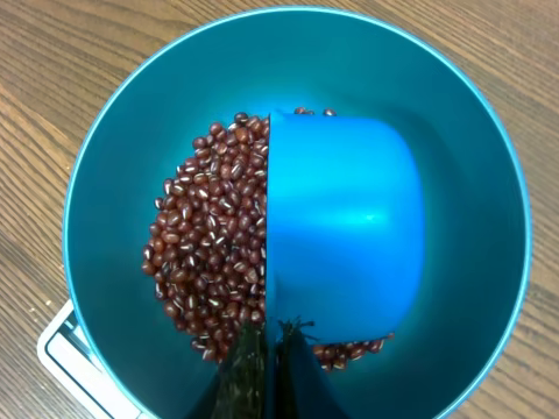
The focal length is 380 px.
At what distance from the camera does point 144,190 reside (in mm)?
178

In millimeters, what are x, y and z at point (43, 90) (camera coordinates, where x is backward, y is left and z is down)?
(-260, 164, -83)

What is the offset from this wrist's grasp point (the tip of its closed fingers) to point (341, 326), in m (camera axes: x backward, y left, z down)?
(-0.019, -0.019, 0.001)

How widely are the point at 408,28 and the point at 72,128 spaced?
24.1 centimetres

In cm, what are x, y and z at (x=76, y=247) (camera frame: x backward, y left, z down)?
(-13.9, 7.5, 1.4)

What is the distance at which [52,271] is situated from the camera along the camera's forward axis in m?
0.236

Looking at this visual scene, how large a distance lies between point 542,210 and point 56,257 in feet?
1.008

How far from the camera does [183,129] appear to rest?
0.185 meters

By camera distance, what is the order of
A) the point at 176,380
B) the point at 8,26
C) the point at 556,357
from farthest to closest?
the point at 8,26
the point at 556,357
the point at 176,380

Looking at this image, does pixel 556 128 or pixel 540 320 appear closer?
pixel 540 320

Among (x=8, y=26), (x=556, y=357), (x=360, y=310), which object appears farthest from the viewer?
(x=8, y=26)

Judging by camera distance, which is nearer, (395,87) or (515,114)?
(395,87)

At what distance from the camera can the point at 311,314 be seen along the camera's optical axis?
110mm

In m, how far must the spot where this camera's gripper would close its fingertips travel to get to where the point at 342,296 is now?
0.024

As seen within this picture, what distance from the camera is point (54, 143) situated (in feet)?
0.828

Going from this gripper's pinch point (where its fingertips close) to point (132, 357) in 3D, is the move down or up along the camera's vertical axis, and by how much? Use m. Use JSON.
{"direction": "down", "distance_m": 0.020}

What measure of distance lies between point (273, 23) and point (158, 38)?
0.147 m

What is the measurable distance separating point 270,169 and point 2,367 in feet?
0.748

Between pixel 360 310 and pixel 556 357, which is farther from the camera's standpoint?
pixel 556 357

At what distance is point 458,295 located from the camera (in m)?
0.156

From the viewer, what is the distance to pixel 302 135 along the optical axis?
4.56 inches

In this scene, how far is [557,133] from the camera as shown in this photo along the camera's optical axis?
0.245 metres

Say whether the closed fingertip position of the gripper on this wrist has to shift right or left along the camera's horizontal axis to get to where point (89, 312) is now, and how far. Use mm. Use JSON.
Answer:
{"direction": "left", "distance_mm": 68}

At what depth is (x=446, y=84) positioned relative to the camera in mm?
147

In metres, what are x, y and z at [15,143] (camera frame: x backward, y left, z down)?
(-0.253, 0.178, -0.045)

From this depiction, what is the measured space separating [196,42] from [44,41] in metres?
0.186

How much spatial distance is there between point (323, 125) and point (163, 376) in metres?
0.109
